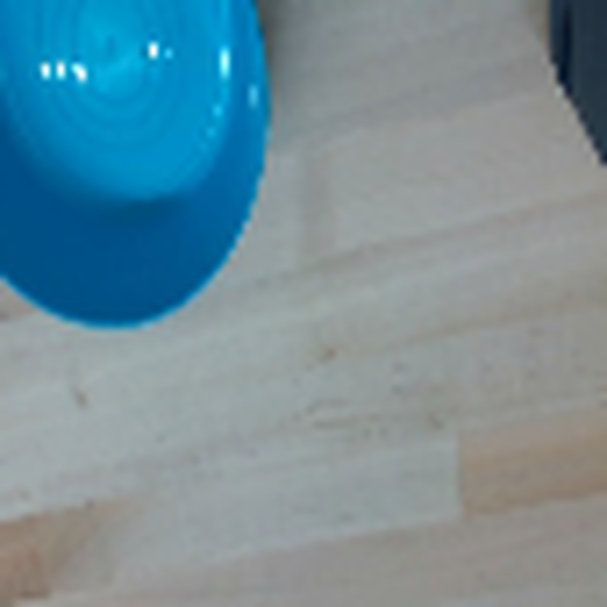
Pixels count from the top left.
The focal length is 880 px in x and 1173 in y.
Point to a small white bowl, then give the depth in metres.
I can't tell, because I don't see any small white bowl.
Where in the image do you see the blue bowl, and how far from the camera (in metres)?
<96, 89>, 0.326 metres
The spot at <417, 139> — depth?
about 0.338 metres
